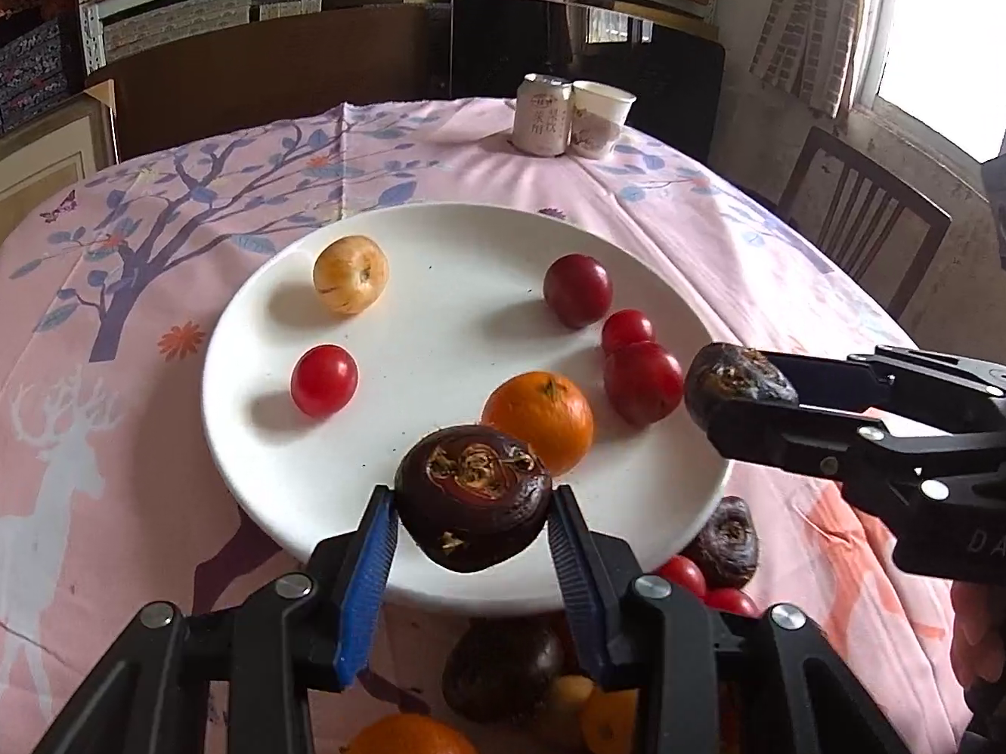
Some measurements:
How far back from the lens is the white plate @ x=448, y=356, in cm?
24.3 cm
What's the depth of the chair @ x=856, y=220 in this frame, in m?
0.644 m
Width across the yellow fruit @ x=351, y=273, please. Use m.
0.042 m
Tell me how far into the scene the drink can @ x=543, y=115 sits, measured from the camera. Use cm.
44.5 cm
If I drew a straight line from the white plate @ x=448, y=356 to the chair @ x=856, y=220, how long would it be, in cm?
92.9 cm
